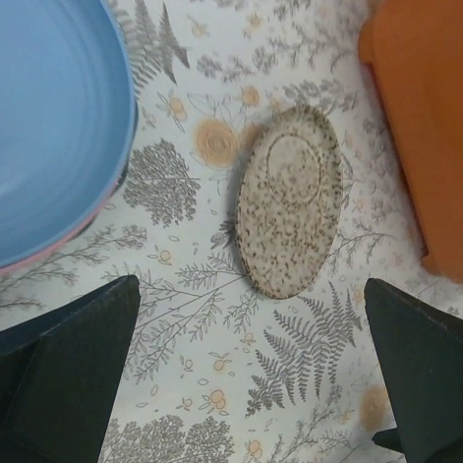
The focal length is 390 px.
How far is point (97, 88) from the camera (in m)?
0.230
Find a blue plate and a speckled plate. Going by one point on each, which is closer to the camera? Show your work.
Blue plate: at (40, 88), depth ≈ 21.5 cm
Speckled plate: at (292, 189), depth ≈ 34.9 cm
Compare the depths: 21.5 < 34.9
Closer to the camera: blue plate
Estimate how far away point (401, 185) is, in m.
0.456
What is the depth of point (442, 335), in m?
0.089
